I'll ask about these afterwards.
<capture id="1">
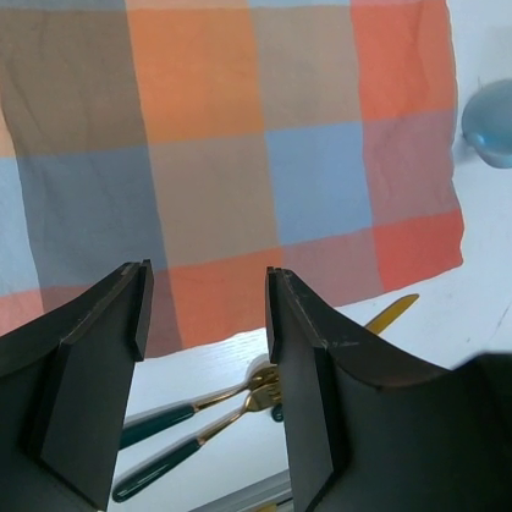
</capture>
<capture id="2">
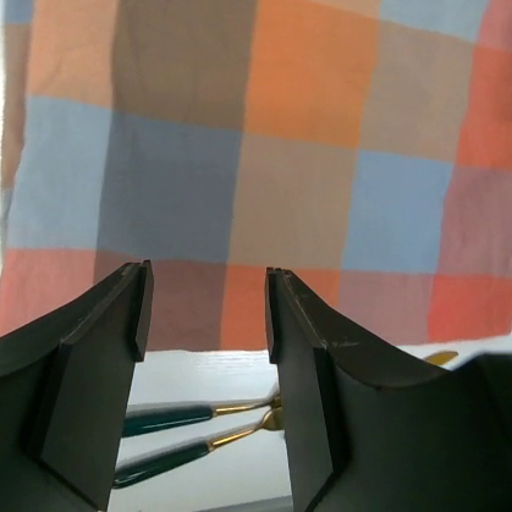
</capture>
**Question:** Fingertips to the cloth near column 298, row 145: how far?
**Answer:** About 24.7 cm

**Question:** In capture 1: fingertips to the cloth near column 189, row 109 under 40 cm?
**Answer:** Yep

